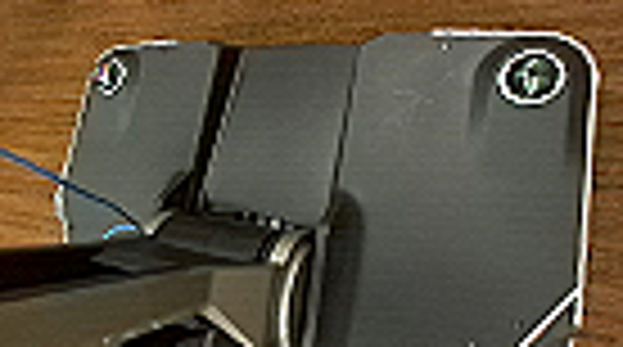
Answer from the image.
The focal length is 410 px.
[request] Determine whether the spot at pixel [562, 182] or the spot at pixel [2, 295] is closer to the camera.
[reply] spot at pixel [2, 295]
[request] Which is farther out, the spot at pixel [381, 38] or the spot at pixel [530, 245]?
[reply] spot at pixel [381, 38]
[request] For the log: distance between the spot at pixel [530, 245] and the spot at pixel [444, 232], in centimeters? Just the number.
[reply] 7.5
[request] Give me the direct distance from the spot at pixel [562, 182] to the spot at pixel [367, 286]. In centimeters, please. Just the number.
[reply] 20.4
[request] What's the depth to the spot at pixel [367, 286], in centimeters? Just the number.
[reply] 41.5
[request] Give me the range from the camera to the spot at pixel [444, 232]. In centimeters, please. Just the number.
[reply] 41.4
